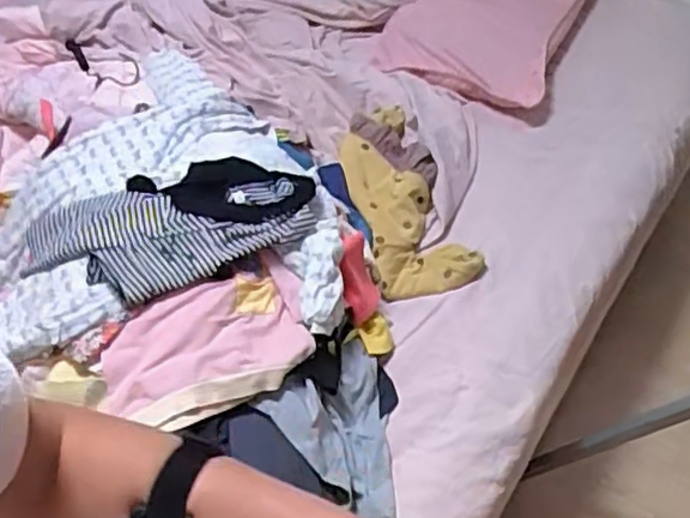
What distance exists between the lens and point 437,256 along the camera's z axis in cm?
128.0

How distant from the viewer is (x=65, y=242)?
103.6 cm

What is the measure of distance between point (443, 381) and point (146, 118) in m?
0.61

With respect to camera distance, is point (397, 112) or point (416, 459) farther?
point (397, 112)

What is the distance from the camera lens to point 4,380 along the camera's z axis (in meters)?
0.35

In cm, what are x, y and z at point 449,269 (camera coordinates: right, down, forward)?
(18.2, 1.8, 126.9)

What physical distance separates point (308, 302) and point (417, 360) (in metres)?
0.24

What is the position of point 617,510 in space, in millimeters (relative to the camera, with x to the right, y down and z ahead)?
(545, 502, 1458)

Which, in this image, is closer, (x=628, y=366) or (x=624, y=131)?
(x=624, y=131)

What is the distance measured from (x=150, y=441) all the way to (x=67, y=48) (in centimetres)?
103.7

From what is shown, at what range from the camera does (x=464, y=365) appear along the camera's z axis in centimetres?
117.5

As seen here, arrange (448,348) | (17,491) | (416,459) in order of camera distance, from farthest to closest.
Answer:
(448,348), (416,459), (17,491)

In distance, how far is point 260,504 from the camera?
1.238 ft

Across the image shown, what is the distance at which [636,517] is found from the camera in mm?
1441

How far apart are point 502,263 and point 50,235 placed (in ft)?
2.50

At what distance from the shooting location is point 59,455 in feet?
1.24

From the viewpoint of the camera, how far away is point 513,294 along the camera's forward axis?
4.180 ft

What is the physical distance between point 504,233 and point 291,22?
0.70 m

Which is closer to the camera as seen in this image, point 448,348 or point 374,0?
point 448,348

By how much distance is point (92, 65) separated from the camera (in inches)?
48.60

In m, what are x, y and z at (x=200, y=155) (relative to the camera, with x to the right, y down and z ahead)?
(-0.217, -0.156, 1.095)

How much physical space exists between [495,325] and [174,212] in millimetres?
568

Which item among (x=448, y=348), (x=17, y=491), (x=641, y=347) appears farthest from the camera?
(x=641, y=347)
